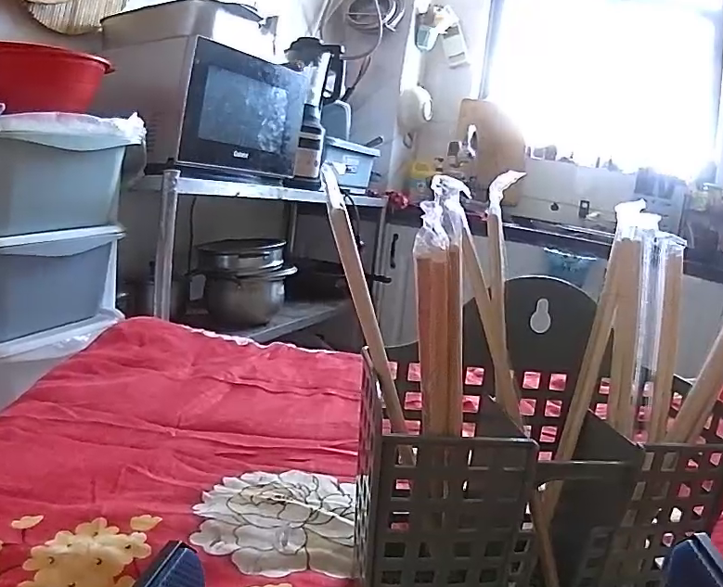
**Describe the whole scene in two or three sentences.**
This is a kitchen with a bright window at the back and a table covered by a red cloth with flower designs. A dark lattice holder on the table contains wooden sticks, some in clear plastic wrapping. Behind it, a metal shelf holds a microwave, a blender and some pots, with stacked plastic drawers to the left.

**Distance of the surface at (656, 383) from the lens, in centimeters?**
27.8 cm

**Camera-to-dark green lattice utensil caddy at (522, 528) range, in centimeters?**
21.5 cm

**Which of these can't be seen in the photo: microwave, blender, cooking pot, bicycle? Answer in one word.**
Bicycle

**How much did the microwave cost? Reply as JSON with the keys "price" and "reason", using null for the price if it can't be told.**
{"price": null, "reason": "The photo doesn't show what the microwave cost."}

**Estimate the camera's range to the microwave at (242, 118). In centimeters, please.**
117.0 cm

**What is the distance between the camera and the surface at (238, 185), in centimeters?**
118.6 cm

